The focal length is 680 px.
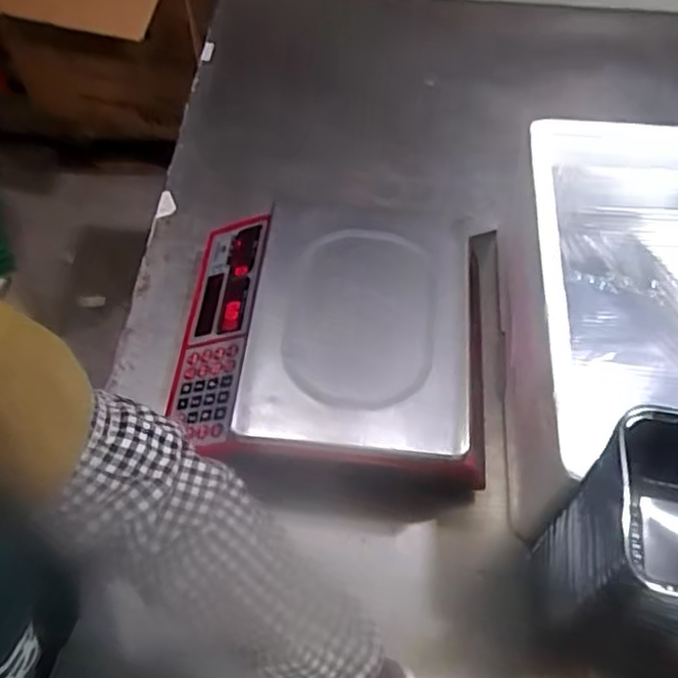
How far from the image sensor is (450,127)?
3.386 ft

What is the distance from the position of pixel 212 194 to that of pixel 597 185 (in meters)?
0.485

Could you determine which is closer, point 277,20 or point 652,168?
point 652,168

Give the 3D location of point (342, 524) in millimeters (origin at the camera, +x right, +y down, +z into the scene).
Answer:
(4, 189, 691)

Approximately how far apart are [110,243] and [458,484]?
4.934ft

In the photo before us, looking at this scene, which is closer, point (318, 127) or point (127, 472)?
point (127, 472)

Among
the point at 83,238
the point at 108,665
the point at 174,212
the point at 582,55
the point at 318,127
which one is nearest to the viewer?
the point at 108,665

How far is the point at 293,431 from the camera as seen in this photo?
634 mm

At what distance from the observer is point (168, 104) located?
76.47 inches

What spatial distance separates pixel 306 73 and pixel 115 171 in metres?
1.146

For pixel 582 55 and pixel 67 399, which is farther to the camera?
pixel 582 55

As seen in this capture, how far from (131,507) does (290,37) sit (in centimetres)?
104.7

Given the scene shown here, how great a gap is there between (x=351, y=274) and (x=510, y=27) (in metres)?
0.673

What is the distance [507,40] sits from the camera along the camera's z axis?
1146 mm

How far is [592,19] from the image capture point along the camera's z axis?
3.789 feet

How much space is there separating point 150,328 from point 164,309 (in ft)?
0.094

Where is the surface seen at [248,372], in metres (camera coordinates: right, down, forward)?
(-0.088, 0.032, 0.659)

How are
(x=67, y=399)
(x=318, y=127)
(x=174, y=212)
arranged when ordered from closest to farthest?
(x=67, y=399)
(x=174, y=212)
(x=318, y=127)

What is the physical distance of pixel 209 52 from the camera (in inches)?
44.21

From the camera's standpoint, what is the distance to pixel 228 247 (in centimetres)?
81.8

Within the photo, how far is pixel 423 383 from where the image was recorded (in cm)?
66.2

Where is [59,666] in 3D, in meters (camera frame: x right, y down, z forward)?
(-0.252, 0.295, 0.610)

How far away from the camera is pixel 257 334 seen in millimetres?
686
